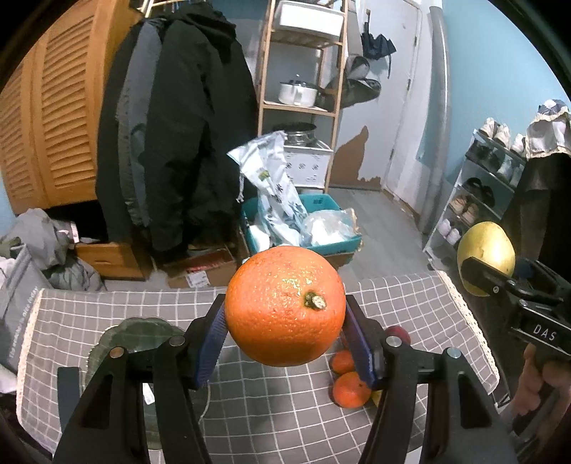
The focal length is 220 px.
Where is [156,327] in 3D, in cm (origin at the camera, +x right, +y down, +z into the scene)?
(-22.8, 15.5, 32.3)

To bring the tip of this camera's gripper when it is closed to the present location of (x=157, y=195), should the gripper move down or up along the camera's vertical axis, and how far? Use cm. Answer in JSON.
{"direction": "up", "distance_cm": 15.0}

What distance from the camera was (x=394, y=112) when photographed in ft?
4.726

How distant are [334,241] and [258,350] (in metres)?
0.617

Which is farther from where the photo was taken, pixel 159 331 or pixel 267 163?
pixel 267 163

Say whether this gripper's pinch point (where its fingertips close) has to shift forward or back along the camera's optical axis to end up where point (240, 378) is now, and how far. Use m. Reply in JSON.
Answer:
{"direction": "forward", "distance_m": 0.165}

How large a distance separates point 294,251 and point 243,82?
2.670 ft

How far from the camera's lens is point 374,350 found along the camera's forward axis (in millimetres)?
69

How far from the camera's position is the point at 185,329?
0.364 meters

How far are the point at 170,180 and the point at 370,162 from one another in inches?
67.65

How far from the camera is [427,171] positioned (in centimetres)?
145.0

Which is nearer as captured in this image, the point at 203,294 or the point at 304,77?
the point at 203,294

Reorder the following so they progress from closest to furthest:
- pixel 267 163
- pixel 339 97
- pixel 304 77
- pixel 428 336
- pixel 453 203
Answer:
pixel 428 336
pixel 267 163
pixel 339 97
pixel 304 77
pixel 453 203

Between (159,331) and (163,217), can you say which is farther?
(163,217)

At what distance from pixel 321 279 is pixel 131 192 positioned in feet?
2.006

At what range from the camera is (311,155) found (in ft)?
2.515

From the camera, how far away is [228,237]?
0.941 m

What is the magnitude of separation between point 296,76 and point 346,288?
952 millimetres

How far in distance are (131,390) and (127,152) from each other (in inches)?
23.16

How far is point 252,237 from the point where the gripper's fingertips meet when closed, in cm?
48.9

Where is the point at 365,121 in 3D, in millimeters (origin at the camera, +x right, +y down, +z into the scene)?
(653, -956, 1476)

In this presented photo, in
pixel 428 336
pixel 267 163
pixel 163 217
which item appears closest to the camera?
pixel 428 336

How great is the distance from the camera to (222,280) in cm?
78.2

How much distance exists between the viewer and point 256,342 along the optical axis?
8.2 cm

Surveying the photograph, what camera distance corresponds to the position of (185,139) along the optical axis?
458 millimetres

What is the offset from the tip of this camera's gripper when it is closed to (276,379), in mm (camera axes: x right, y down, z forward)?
(-13, 193, 177)

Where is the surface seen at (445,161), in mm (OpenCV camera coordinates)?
(1149, -563, 1168)
